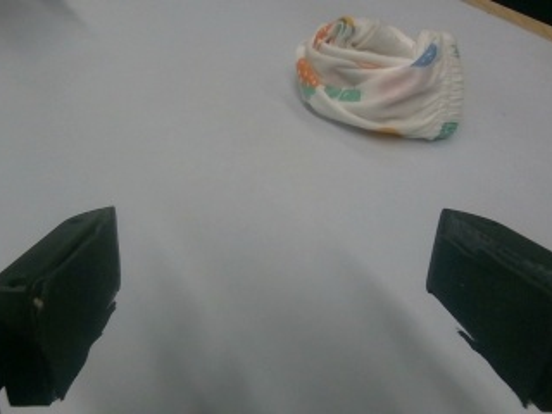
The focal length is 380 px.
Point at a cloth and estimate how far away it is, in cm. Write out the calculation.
Location: (380, 80)
Endpoints: (297, 61), (463, 91)
Size in the image = sqrt((463 - 297)^2 + (91 - 61)^2) = 169 px
Physical size ≈ 10.4 cm
Depth = focal length * physical size / size in the image = 380 * 10.4 / 169 = 23.4 cm
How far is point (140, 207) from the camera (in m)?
0.19
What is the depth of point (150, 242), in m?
0.18
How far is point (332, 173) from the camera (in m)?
0.21
